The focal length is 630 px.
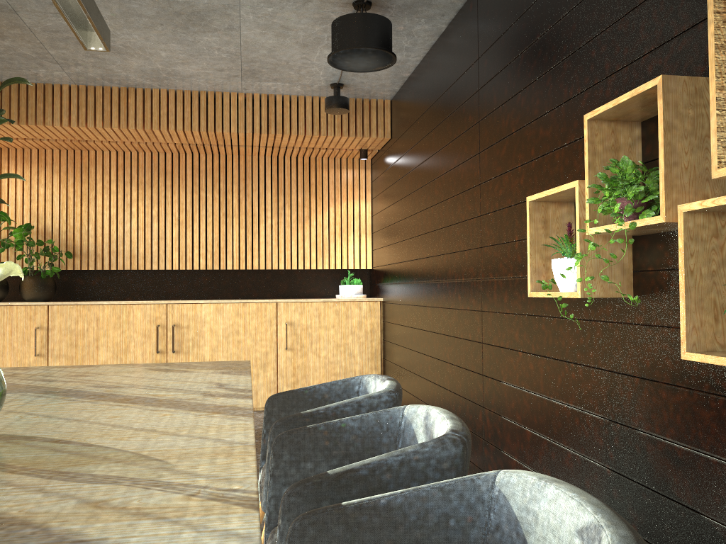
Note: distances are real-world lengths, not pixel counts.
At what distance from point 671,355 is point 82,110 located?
604 centimetres

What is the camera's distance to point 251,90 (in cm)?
665

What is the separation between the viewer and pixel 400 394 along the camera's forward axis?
2.83 metres

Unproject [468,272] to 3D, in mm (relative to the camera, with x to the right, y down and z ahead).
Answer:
(773, 3, 4587)

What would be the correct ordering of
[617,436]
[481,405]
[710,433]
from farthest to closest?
[481,405]
[617,436]
[710,433]

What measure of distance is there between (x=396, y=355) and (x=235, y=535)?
5718 mm

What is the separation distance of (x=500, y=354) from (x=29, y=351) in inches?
207

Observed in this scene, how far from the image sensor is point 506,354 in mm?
3928

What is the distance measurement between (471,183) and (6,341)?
5276 mm

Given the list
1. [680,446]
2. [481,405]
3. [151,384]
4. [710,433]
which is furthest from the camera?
[481,405]

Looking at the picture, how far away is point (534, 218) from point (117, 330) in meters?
5.32

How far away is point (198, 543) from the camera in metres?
1.10

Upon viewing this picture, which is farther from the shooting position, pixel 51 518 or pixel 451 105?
pixel 451 105

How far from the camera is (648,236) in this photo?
8.33 ft

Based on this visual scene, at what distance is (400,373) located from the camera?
6.65 m

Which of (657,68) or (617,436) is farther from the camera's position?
(617,436)

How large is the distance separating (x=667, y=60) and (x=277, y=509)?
226 cm

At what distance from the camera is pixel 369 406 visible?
2749 millimetres

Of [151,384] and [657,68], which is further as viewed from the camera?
[151,384]

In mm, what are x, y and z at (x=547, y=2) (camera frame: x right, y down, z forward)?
(993, -1450, 3379)

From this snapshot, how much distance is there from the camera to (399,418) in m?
2.41

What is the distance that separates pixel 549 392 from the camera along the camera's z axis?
3.38 metres

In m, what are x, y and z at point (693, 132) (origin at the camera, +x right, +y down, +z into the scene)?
(1.10, -0.47, 2.10)
